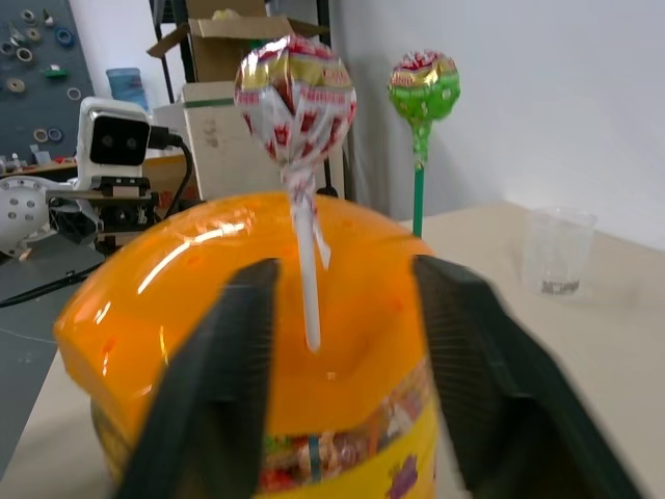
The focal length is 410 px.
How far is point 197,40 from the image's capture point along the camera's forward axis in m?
0.953

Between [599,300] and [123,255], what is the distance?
0.516 meters

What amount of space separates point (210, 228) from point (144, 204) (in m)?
0.217

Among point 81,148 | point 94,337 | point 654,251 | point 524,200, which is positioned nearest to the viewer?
point 94,337

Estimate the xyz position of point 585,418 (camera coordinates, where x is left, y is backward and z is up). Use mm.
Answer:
(-37, -58, -24)

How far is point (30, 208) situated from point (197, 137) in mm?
725

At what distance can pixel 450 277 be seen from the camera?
0.084 meters

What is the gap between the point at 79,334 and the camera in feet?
0.424

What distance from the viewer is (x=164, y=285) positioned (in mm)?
127

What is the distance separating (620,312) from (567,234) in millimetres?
105

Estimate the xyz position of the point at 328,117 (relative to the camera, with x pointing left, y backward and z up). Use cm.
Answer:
(0.0, -8.9, 2.9)

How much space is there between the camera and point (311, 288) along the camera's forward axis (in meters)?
0.092

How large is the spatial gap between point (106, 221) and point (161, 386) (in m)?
0.301

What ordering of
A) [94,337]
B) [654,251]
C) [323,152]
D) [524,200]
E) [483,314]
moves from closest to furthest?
[483,314] < [323,152] < [94,337] < [654,251] < [524,200]

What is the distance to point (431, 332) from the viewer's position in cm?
8.6

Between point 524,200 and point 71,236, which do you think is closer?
point 71,236

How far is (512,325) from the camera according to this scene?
70 millimetres

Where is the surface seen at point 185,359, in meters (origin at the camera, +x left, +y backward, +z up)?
(0.023, -0.066, -0.018)

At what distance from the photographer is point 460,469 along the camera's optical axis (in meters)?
0.074

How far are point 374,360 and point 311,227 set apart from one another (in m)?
0.043

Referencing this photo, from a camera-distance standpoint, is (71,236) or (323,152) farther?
(71,236)

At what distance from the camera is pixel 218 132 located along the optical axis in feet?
3.322
